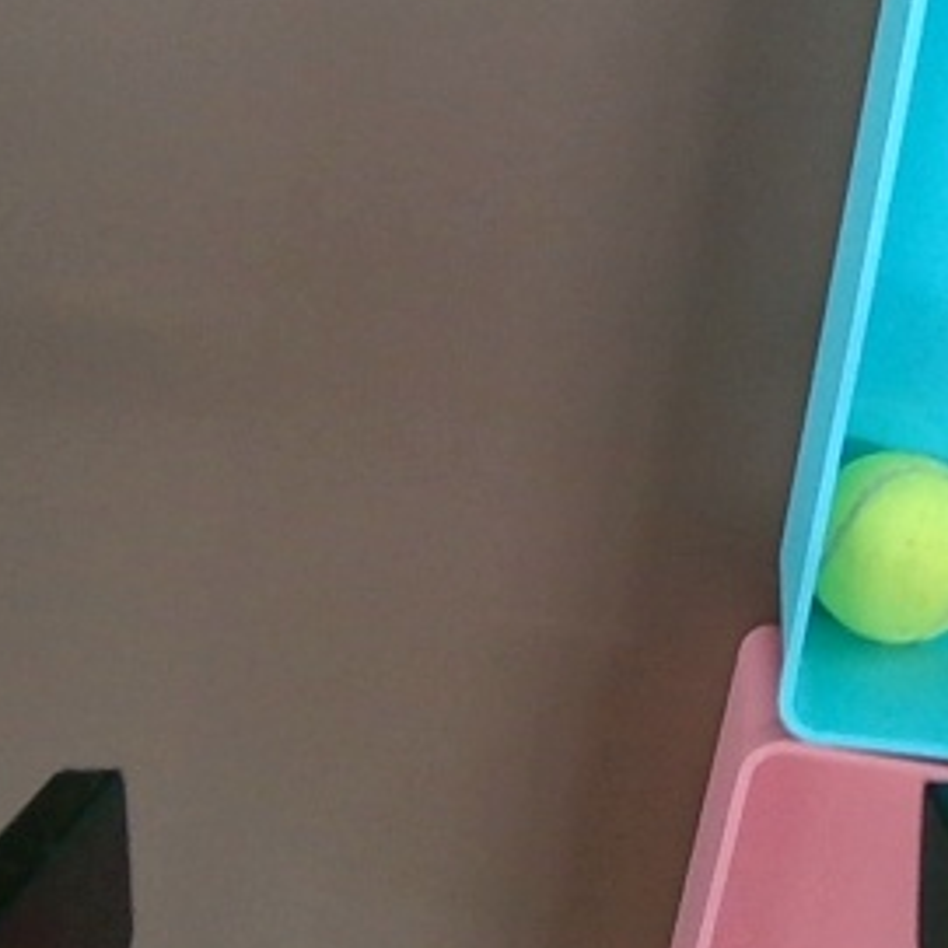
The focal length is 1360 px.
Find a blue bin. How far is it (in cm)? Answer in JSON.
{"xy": [897, 40], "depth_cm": 39.2}
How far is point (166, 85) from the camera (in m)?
0.47
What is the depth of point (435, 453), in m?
0.51
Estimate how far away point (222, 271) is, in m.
0.49
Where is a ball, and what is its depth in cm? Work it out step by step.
Location: (904, 547)
Endpoints: (892, 644), (928, 455)
Apparent size = sqrt((928 - 892)**2 + (644 - 455)**2) = 192 px
Actual size ~ 6.7 cm
Distance = focal length * actual size / apparent size = 1360 * 6.7 / 192 = 47.5 cm
